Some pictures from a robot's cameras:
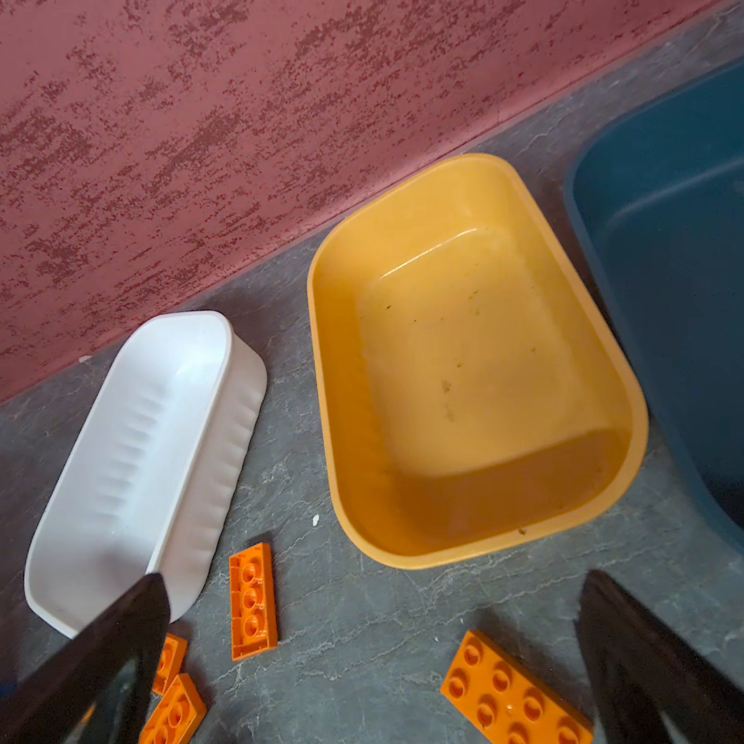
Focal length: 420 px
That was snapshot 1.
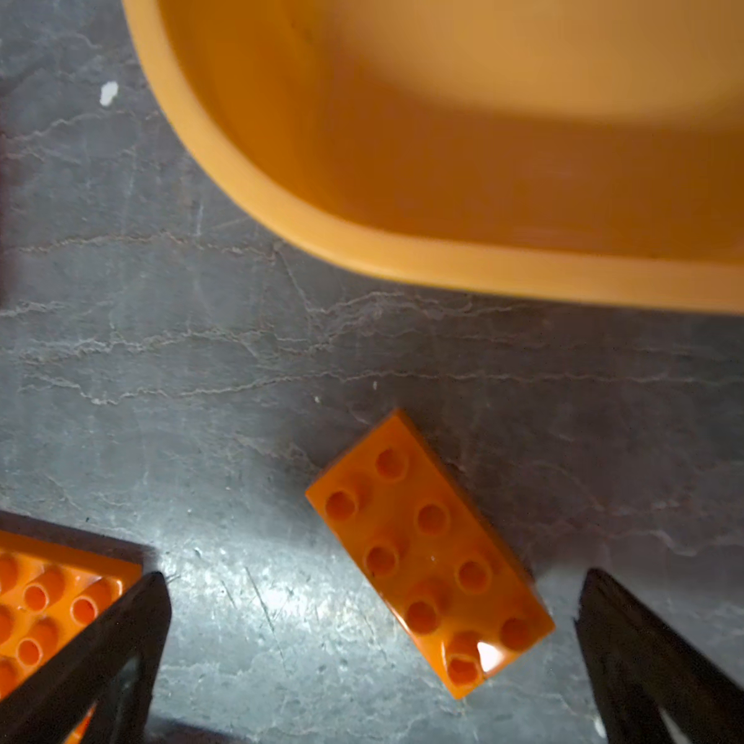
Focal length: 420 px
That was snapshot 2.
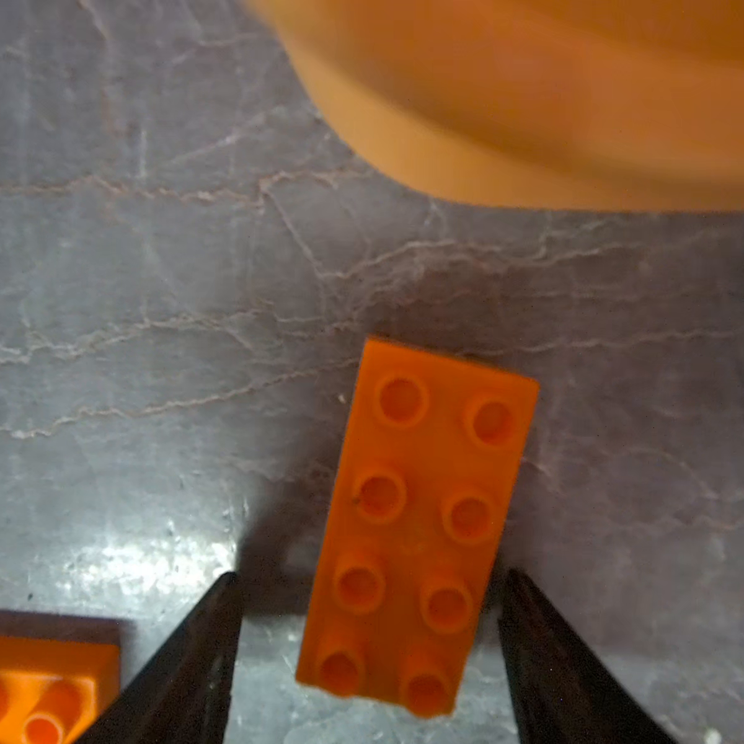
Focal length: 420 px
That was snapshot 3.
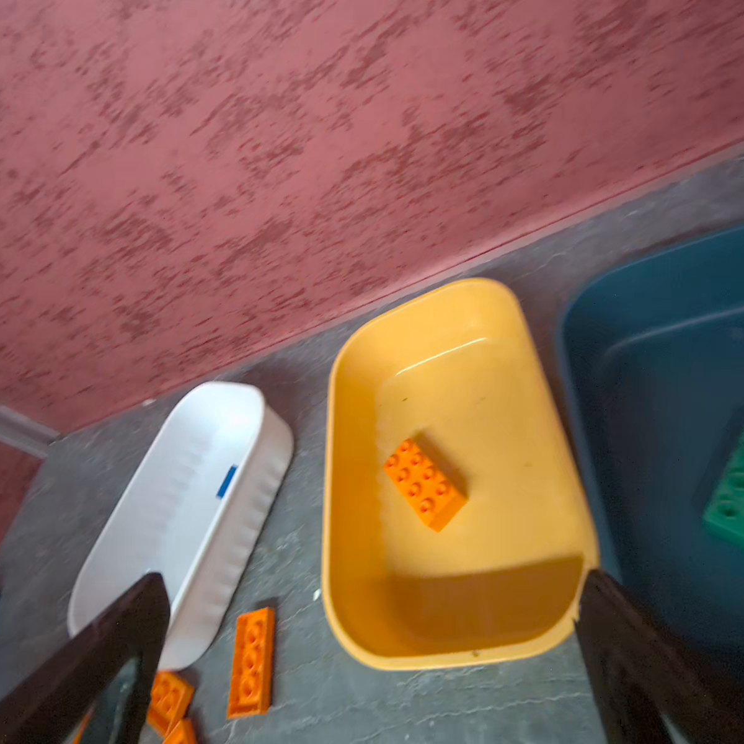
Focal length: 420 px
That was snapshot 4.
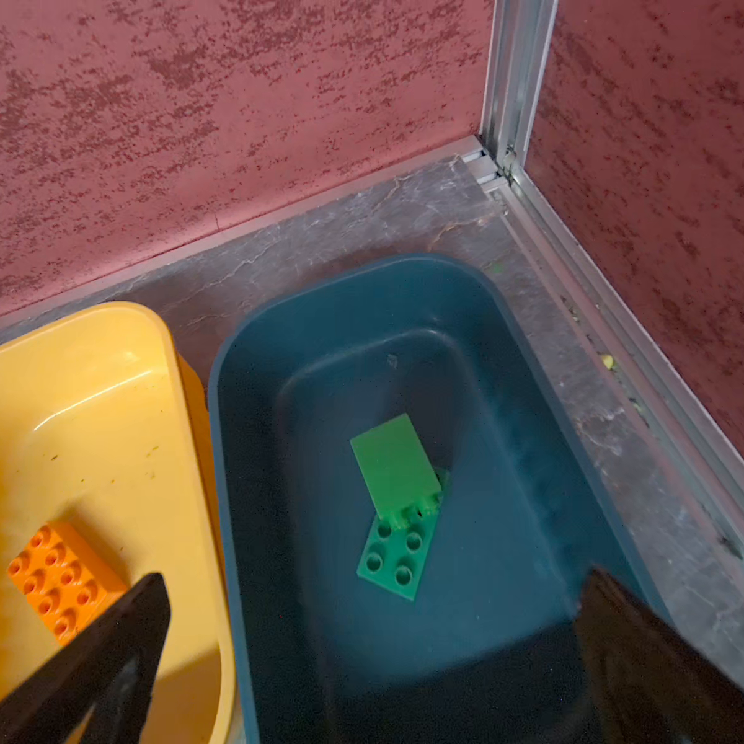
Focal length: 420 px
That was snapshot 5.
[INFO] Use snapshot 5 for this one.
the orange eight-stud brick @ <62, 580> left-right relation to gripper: left
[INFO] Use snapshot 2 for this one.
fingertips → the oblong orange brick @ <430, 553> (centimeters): 2
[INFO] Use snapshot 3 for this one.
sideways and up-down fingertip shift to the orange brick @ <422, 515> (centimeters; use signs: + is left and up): [-1, +3]
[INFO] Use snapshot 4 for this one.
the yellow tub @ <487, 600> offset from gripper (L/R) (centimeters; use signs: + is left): -8
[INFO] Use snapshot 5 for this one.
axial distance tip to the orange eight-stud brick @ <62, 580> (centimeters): 10
